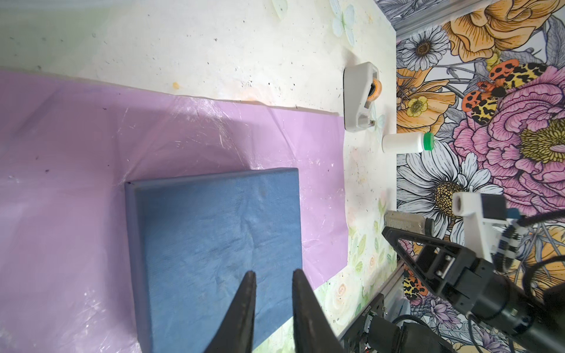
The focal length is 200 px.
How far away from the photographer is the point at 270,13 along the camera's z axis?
0.874 feet

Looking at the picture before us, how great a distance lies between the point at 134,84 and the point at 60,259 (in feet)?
0.429

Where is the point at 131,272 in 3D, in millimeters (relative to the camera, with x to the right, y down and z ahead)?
(-116, 78, 160)

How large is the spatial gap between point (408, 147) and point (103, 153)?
0.588m

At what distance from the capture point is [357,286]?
17.59 inches

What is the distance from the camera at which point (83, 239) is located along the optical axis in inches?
5.67

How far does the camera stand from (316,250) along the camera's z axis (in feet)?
1.112

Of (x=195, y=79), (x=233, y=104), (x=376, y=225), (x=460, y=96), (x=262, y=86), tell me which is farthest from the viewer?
(x=460, y=96)

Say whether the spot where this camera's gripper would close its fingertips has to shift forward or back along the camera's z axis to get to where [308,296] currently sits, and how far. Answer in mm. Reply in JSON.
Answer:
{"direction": "back", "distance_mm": 19}

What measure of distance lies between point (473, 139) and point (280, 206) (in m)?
0.683

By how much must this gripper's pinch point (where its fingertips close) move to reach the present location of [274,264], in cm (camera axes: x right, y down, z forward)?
(0.0, 2.5, 7.6)

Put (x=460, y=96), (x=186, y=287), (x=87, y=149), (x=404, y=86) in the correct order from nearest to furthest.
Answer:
(x=186, y=287) < (x=87, y=149) < (x=460, y=96) < (x=404, y=86)

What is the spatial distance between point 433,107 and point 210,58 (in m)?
0.701

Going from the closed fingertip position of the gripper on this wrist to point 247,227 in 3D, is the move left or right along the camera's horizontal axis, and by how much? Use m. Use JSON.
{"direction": "left", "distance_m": 0.020}

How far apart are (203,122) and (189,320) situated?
0.156 meters

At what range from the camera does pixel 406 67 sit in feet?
2.197

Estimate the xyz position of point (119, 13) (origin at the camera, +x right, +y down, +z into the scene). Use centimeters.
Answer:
(-12.4, -11.7, 15.8)

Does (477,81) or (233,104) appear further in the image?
(477,81)

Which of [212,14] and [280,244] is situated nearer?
[280,244]

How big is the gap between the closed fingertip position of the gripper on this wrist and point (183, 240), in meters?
0.062

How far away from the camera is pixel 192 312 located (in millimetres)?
124

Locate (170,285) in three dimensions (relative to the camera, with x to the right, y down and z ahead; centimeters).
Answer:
(-6.1, 6.3, 11.5)

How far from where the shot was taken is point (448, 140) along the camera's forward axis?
1.960 feet

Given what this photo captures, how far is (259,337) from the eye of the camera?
0.159m

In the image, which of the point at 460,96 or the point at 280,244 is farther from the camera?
the point at 460,96

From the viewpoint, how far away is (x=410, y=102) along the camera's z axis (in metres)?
0.666

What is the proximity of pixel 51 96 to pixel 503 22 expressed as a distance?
0.885 meters
